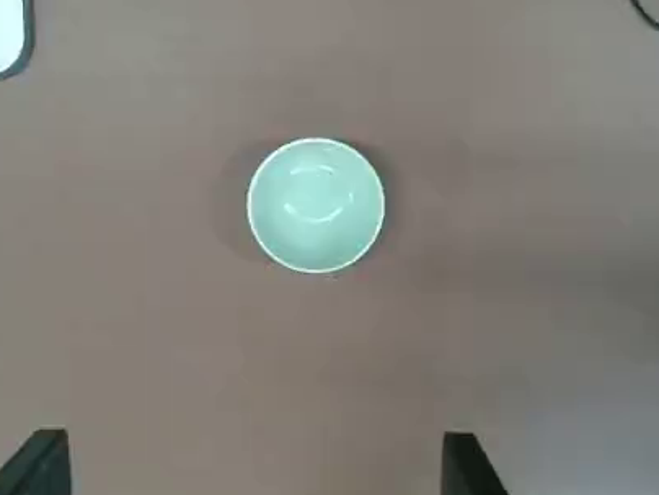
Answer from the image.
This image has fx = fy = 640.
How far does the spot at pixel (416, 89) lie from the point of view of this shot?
Approx. 58.7 cm
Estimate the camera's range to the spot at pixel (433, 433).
Approx. 66.8 cm
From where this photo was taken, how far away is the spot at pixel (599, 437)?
Approx. 67.2 cm
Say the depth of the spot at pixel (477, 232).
Approx. 62.0 cm
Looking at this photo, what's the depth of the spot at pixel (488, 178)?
Approx. 60.7 cm
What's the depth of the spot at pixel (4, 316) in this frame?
Approx. 63.3 cm
